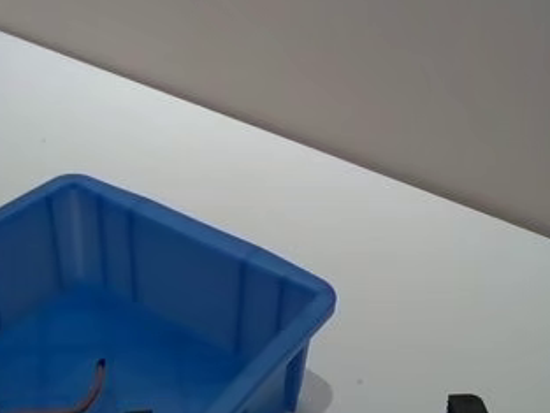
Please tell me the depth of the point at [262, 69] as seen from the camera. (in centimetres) Somewhere near 60.6 cm.
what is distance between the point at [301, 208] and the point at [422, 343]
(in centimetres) Straight line: 15.4 cm.
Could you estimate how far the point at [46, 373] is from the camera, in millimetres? 356 mm or so.
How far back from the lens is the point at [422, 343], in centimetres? Around 40.7 cm.
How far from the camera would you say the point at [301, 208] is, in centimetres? It's about 51.9 cm away.
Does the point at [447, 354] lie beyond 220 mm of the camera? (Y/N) Y.
